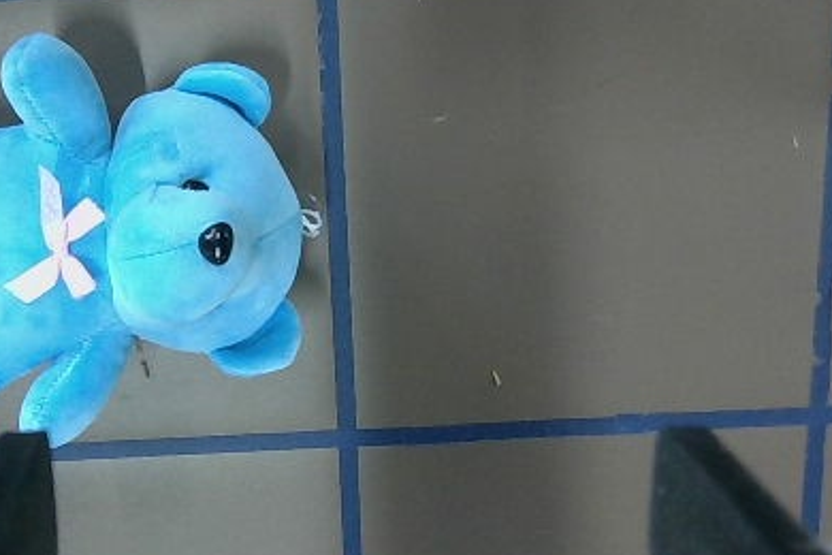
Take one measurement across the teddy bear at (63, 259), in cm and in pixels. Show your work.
Real size ≈ 15.7 cm
Edges: (6, 53), (104, 402)
Size in the image = sqrt((104 - 6)^2 + (402 - 53)^2) = 362 px
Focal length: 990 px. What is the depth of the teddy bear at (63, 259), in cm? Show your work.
Depth = focal length * real size / size in the image = 990 * 15.7 / 362 = 42.9 cm
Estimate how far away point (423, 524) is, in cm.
50.2
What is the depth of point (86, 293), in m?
0.425
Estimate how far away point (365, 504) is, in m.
0.501
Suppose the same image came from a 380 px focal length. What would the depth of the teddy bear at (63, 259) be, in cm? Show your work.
Depth = focal length * real size / size in the image = 380 * 15.7 / 362 = 16.5 cm
